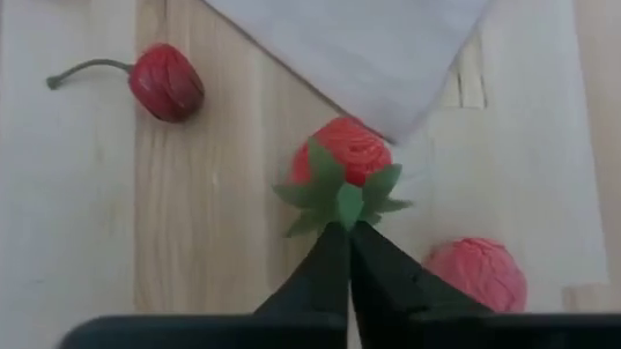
Depth to the strawberry at (341, 157), please. (Unit: cm) Leave out the unit. 11.2
Compute the depth of pixel (142, 69) in camera coordinates. (Unit: cm) Leave out the unit. 11.3
Depth reading at pixel (562, 184) (cm)? Leave out the unit. 14.7
Please estimate how far pixel (354, 135) lies from the strawberry at (341, 157). (Unit: cm) Leave out the unit. 0.9
In the actual world, pixel (487, 127) is how far from pixel (142, 69) (cm)? Leave out the unit. 12.4
Determine whether pixel (233, 334) is positioned at a distance of less than 2cm from the camera. Return a boolean. false
